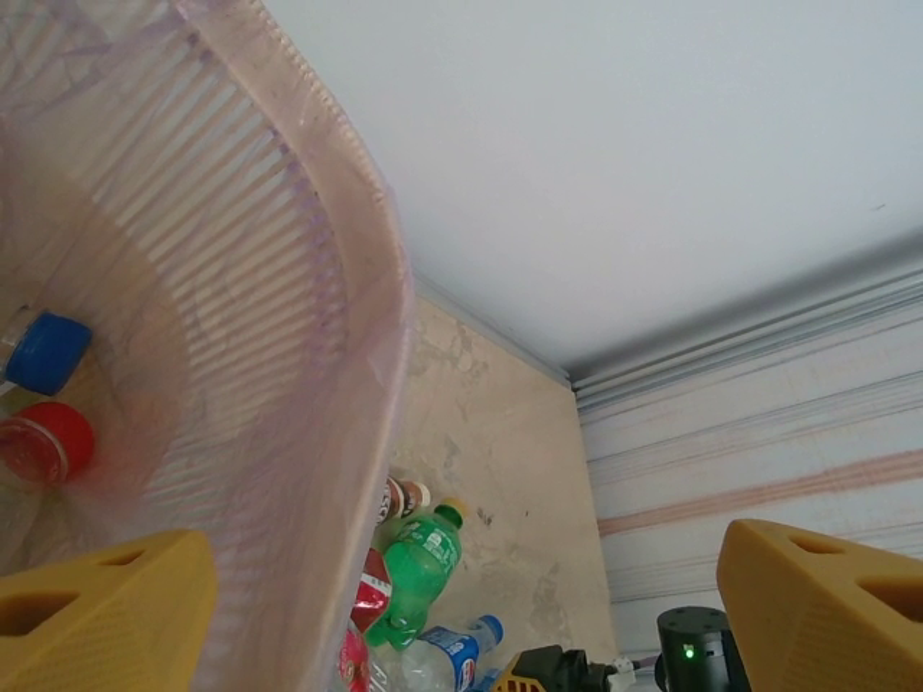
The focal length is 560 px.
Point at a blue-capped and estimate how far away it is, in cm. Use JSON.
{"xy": [43, 353], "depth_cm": 23.0}
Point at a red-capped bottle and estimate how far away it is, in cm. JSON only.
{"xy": [43, 441], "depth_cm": 22.5}
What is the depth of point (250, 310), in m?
0.204
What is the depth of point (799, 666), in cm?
7.3
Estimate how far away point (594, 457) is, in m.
1.035
